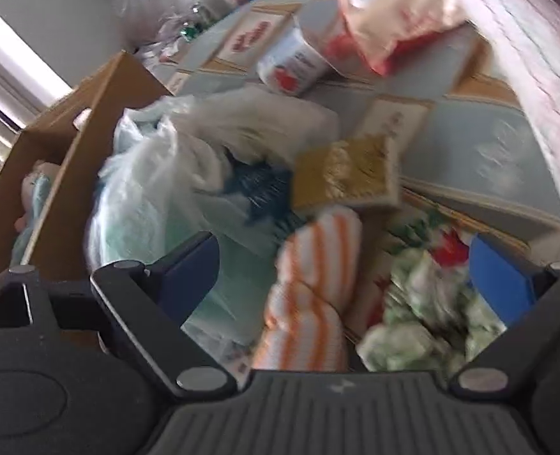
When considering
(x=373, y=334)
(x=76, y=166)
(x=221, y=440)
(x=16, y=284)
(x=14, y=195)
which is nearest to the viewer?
(x=221, y=440)

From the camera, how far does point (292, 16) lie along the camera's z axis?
0.571m

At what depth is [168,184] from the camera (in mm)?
328

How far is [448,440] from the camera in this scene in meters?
0.048

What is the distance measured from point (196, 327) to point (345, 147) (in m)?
0.171

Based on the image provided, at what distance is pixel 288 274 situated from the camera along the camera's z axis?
1.009 feet

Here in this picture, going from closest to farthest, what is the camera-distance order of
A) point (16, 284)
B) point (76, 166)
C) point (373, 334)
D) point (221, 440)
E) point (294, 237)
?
point (221, 440)
point (16, 284)
point (373, 334)
point (294, 237)
point (76, 166)

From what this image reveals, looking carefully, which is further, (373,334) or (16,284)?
(373,334)

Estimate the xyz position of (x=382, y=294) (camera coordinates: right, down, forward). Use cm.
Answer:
(6.3, 4.3, 29.5)

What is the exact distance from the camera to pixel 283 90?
441mm

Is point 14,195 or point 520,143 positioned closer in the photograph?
point 520,143

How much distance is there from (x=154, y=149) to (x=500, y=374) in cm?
33.0

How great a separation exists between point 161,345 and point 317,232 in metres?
0.251

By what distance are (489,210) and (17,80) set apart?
185.7cm

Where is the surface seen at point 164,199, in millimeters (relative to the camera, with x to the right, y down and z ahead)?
(-80, -17, 325)

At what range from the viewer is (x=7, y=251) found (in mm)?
606

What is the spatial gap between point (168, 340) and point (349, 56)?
0.426m

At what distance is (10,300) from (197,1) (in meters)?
2.088

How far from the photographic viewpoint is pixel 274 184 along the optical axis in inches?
13.94

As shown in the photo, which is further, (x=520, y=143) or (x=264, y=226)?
(x=264, y=226)

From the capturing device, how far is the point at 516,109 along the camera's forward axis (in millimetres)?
288

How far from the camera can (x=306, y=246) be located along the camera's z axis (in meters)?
0.313

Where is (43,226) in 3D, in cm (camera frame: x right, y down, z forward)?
(-21.1, 0.8, 39.0)
